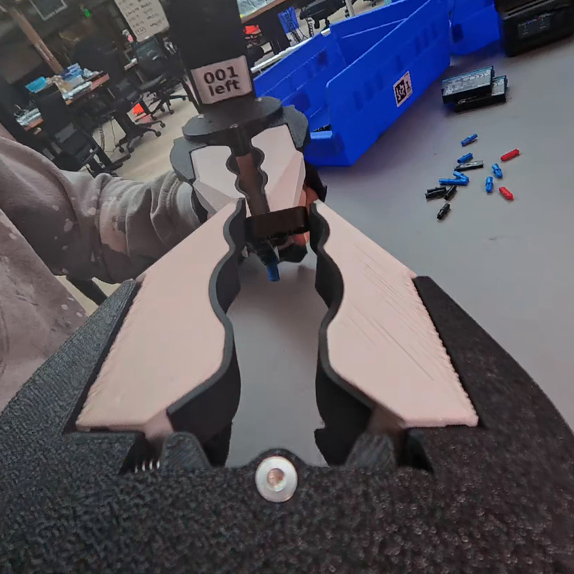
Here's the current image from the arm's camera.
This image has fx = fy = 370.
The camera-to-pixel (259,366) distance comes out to 28.0 centimetres.
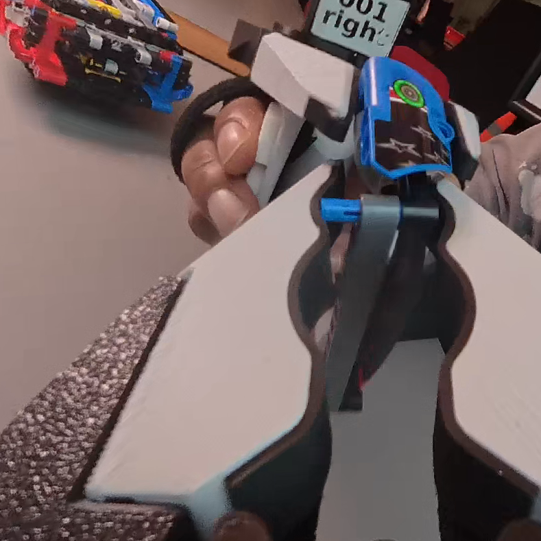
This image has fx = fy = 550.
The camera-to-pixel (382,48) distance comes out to 25.6 centimetres.
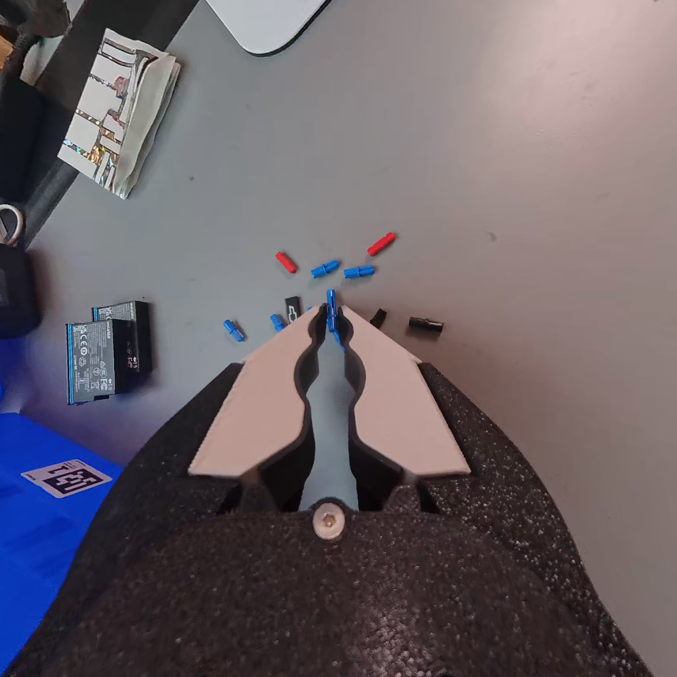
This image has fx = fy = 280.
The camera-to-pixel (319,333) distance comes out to 11.1 centimetres.
